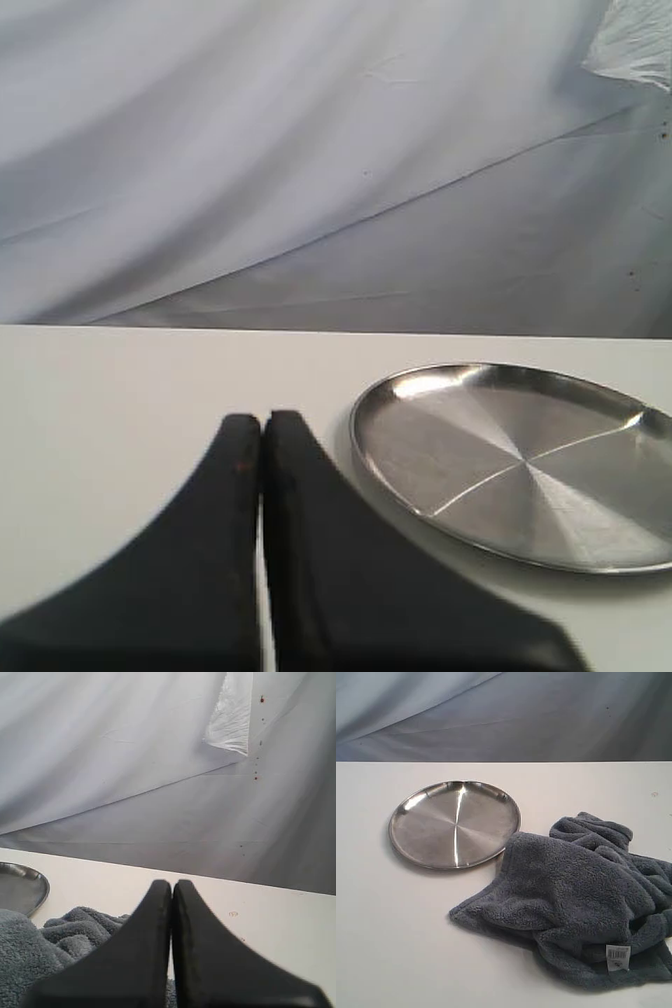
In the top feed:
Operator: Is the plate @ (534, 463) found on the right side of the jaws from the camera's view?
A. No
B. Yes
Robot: B.
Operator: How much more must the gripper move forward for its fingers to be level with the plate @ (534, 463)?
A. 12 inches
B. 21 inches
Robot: A.
